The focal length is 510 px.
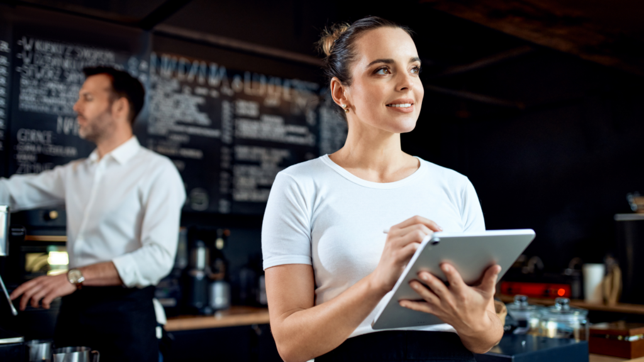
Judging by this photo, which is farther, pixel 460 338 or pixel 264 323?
pixel 264 323

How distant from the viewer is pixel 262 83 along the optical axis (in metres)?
3.59

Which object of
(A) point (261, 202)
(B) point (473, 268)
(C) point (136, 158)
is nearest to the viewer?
(B) point (473, 268)

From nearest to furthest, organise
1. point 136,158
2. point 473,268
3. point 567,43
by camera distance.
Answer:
1. point 473,268
2. point 567,43
3. point 136,158

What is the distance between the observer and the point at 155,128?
3.15 m

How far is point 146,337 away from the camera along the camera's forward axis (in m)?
1.93

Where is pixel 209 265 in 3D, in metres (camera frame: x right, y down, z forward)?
(-0.71, 0.53, 3.21)

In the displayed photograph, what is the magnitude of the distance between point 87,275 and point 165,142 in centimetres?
149

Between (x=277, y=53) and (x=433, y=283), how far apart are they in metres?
2.63

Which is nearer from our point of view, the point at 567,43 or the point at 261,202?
the point at 567,43

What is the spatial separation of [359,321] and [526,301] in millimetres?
1376

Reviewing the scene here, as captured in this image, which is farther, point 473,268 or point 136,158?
point 136,158

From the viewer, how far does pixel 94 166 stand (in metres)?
2.24

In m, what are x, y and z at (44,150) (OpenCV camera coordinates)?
(-1.43, -0.16, 2.65)

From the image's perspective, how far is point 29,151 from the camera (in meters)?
2.61

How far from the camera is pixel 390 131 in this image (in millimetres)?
1016

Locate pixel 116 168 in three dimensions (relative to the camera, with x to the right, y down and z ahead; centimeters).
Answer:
(-87, -5, 216)

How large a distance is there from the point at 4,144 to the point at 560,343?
8.52 feet

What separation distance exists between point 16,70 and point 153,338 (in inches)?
63.0

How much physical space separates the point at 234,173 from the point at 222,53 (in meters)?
0.83

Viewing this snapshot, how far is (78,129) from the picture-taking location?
2758 mm

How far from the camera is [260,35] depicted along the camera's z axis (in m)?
3.68

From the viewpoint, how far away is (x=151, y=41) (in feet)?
9.52
